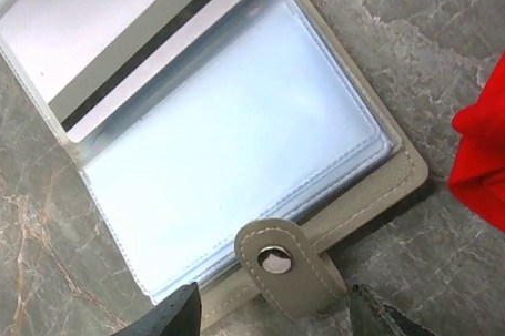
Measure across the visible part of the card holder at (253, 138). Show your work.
True size ≈ 9.9 cm
Edges: (83, 179), (330, 32)
Size in pixels = √((330 - 83)² + (179 - 32)²) = 287 px
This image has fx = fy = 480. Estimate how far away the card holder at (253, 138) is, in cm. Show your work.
Distance from the camera = focal length × true size / size in pixels = 480 × 9.9 / 287 = 16.6 cm
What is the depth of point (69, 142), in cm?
17.2
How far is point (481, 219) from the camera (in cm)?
14.8
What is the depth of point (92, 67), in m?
0.164
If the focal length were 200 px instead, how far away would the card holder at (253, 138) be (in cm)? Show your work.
Distance from the camera = focal length × true size / size in pixels = 200 × 9.9 / 287 = 6.9 cm
